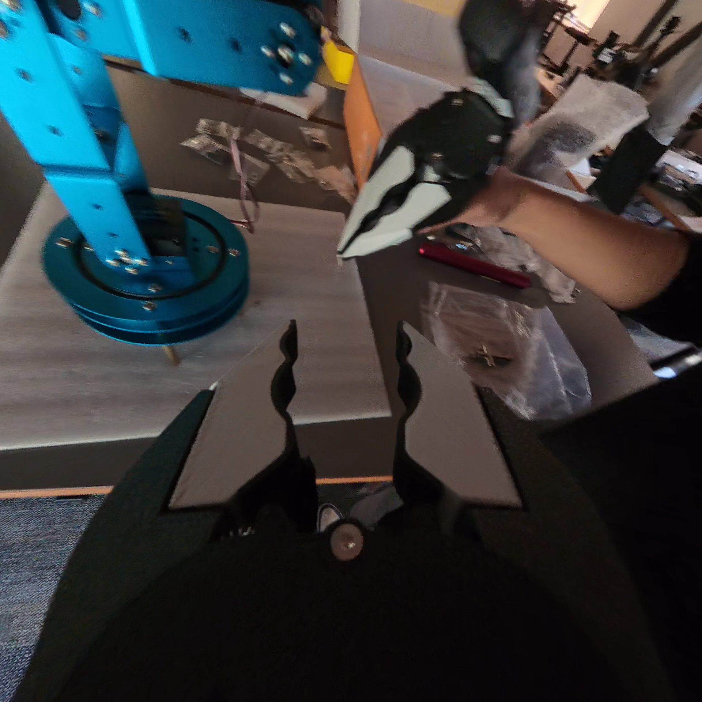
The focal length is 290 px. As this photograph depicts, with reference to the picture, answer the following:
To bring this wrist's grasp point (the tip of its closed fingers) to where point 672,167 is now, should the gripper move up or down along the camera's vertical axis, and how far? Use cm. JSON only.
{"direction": "up", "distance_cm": 120.5}

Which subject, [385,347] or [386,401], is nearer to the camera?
[386,401]

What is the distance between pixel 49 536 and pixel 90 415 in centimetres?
119.8

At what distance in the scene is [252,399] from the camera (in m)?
0.087

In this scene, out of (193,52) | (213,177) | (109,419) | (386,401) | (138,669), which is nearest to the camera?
(138,669)

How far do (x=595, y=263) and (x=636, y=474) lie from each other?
21.4cm

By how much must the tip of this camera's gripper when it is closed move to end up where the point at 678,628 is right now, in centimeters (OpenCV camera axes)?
(18.9, 17.5, 1.8)

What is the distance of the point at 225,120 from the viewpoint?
444 mm

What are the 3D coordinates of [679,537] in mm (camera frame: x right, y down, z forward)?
(178, 101, 159)

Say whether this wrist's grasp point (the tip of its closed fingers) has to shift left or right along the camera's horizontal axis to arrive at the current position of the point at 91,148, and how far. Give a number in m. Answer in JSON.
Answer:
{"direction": "left", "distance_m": 0.110}

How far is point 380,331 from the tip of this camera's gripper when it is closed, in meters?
0.165

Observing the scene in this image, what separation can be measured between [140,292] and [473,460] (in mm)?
207

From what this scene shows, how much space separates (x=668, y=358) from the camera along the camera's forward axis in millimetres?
1952

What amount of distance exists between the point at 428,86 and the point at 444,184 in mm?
460

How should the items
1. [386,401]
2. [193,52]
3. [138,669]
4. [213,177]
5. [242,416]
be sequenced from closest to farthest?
[138,669] → [242,416] → [193,52] → [386,401] → [213,177]

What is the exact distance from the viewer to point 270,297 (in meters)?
0.296

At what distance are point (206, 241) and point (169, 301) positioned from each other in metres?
0.060

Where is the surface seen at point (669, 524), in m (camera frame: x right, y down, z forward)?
(0.178, 0.097, 0.164)

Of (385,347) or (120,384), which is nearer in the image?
(120,384)

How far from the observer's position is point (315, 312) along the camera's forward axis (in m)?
0.302

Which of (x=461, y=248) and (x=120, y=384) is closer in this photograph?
(x=120, y=384)

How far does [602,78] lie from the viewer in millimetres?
3944

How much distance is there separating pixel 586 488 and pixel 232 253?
0.315 meters

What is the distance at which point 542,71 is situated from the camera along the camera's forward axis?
9.935 ft

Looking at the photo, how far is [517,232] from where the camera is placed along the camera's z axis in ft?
1.059

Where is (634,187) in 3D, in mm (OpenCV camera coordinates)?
(1540, -888, 1598)

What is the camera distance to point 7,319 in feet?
0.738
